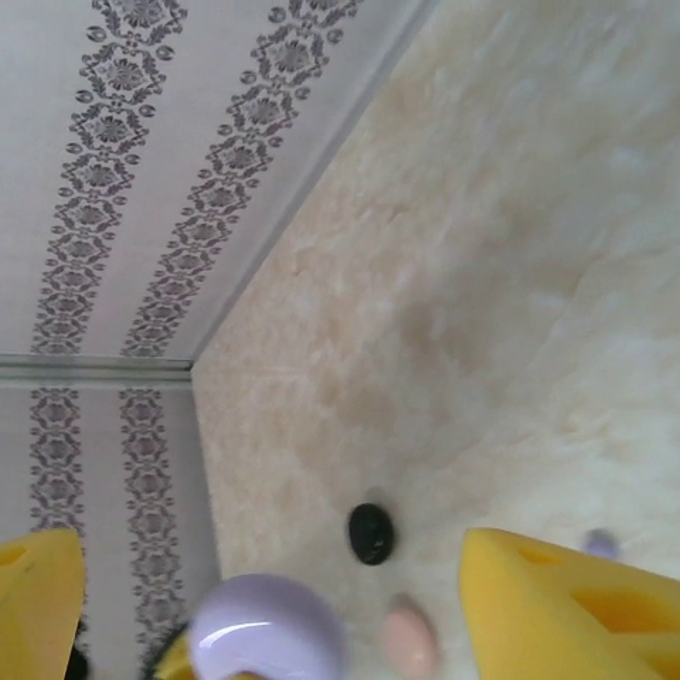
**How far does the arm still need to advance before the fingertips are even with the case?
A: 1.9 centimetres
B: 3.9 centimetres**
B: 3.9 centimetres

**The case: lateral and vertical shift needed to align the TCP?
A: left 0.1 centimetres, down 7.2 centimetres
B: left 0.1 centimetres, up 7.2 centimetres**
A: left 0.1 centimetres, down 7.2 centimetres

